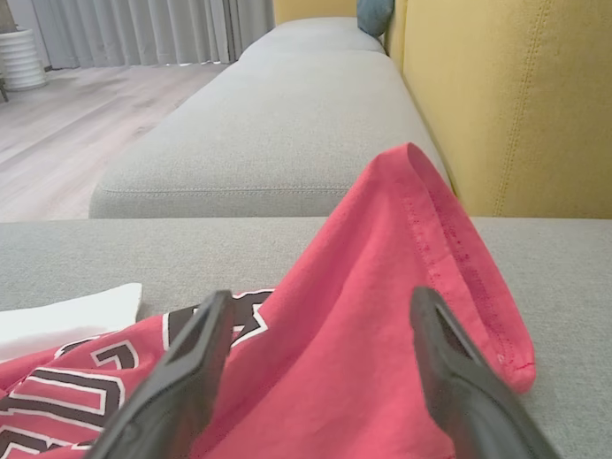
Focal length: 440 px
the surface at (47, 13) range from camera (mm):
3631
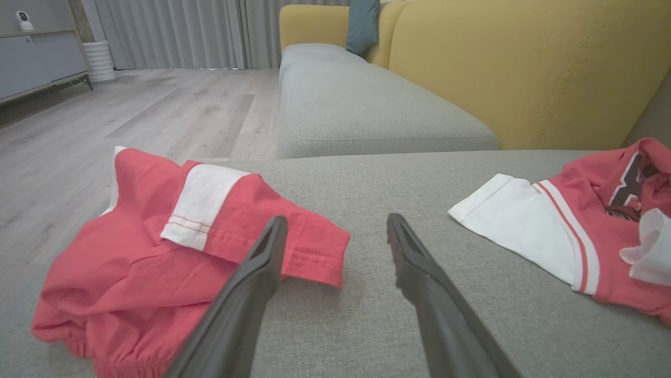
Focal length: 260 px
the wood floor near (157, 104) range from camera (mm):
1860
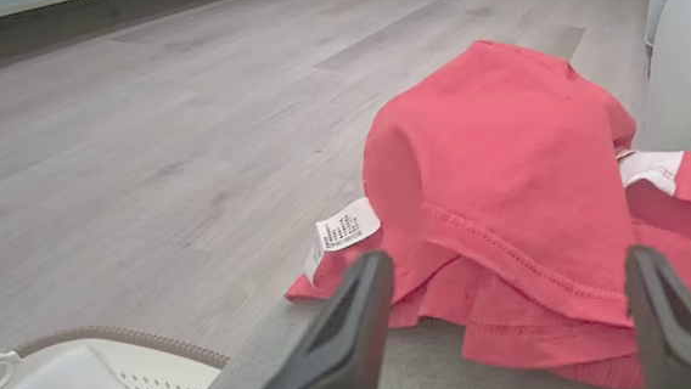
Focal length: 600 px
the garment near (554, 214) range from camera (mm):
248
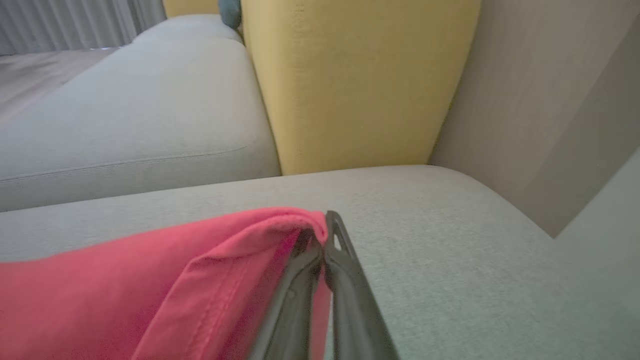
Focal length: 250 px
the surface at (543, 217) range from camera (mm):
356
